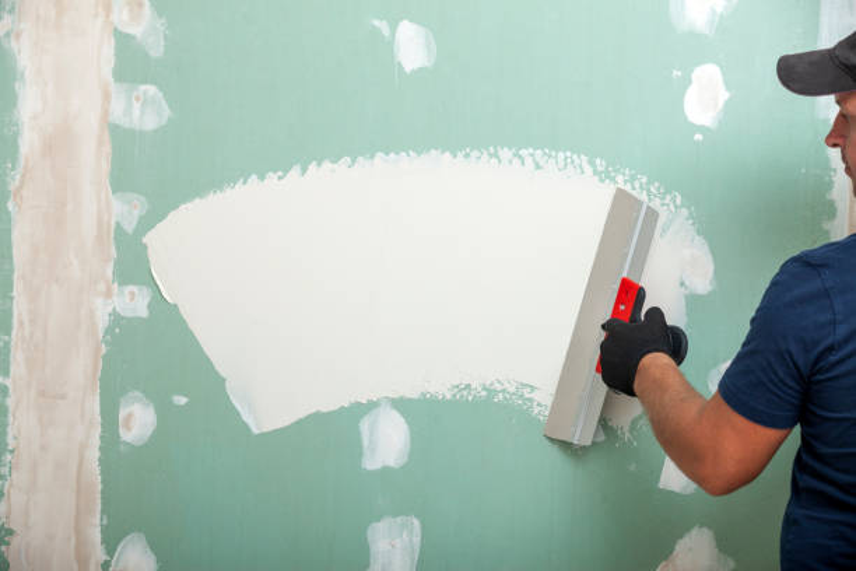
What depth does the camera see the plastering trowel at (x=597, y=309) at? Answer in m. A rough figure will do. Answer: 1.6 meters
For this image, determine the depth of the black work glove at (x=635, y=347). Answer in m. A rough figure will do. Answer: 1.5 meters
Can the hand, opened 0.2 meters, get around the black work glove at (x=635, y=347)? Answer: yes
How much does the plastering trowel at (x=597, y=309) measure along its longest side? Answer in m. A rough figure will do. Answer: 0.4 meters
